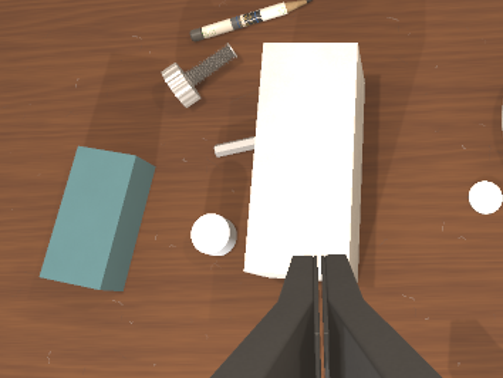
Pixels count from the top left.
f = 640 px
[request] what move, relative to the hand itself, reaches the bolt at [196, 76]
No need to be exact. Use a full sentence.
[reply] Along the gripper's own axes, the bolt at [196, 76] is offset from the fingertips by 77 mm left, 19 mm up and 287 mm forward.
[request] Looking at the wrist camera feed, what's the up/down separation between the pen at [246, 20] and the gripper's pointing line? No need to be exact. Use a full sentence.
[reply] For the arm to point straight at the pen at [246, 20], its up/down shift in the gripper's own frame is 55 mm up.
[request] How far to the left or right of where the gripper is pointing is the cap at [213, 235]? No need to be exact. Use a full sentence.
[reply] Lining my fingers up with the cap at [213, 235] takes a sideways move of 61 mm left.
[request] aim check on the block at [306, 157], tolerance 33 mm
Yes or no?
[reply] Yes
